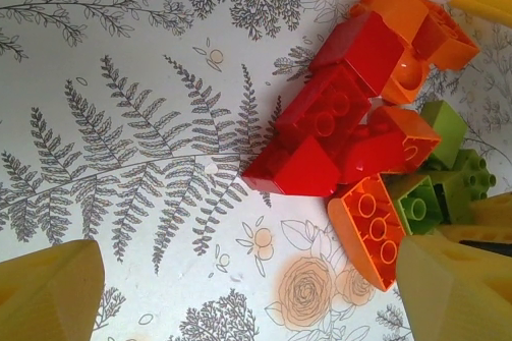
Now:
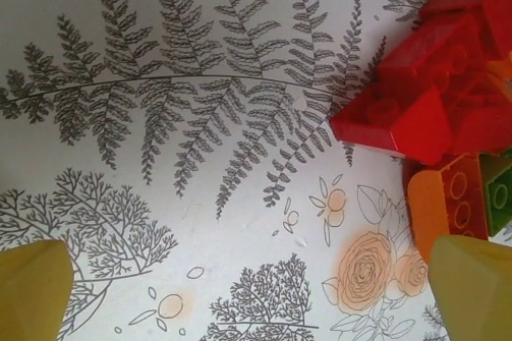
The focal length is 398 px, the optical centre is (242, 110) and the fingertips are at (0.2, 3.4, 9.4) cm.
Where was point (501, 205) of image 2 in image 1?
[420, 216]
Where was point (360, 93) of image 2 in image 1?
[265, 147]
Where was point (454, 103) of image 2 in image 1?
[344, 139]
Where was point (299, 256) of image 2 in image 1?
[238, 289]
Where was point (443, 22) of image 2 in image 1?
[323, 76]
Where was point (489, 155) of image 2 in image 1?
[395, 174]
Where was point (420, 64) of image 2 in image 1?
[300, 118]
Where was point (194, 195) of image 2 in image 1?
[133, 259]
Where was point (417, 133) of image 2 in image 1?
[304, 175]
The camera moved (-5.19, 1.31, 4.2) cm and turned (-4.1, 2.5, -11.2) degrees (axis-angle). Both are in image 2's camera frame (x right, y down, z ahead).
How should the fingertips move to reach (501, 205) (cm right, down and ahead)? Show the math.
Same point in image 1: (420, 216)
Lens distortion: small
With the camera's turn undone = (420, 216) rotated by (4.1, -2.5, 11.2) degrees = (376, 214)
Parallax in x = 376 − 501 = -125 px
Pixels from centre = 376 − 242 = 134 px
Depth = (focal length × move right − pixels from centre × move ahead) / parallax = (398 × (-5.19) − 134 × 4.2) / (-125) = (-2065.62 − 562.8) / (-125) = -2628.42 / (-125) = 21.0 cm
Right of the camera ≈ 13.8 cm
Down from the camera ≈ 5.1 cm
From the fingertips = (right, down, depth) − fingertips = (13.8, 5.1, 21.0) − (0.2, 3.4, 9.4) = (13.6, 1.7, 11.6) cm
Would closing now pinch that exact spot? no
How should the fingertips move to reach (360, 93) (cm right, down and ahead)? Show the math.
Same point in image 1: (265, 147)
Lens distortion: small
With the camera's turn undone = (265, 147) rotated by (4.1, -2.5, 11.2) degrees = (243, 121)
Parallax in x = 243 − 360 = -117 px
Pixels from centre = 243 − 242 = 1 px
Depth = (focal length × move right − pixels from centre × move ahead) / parallax = (398 × (-5.19) − 1 × 4.2) / (-117) = (-2065.62 − 4.2) / (-117) = -2069.82 / (-117) = 17.7 cm
Right of the camera = (x − centre x) × depth / focal length = (360 − 242) × 17.7 / 398 = 5.2 cm
Down from the camera = (y − centre y) × depth / focal length = (93 − 110) × 17.7 / 398 = -0.8 cm
From the fingertips = (right, down, depth) − fingertips = (5.2, -0.8, 17.7) − (0.2, 3.4, 9.4) = (5.0, -4.2, 8.3) cm
Would closing now pinch that exact spot? no
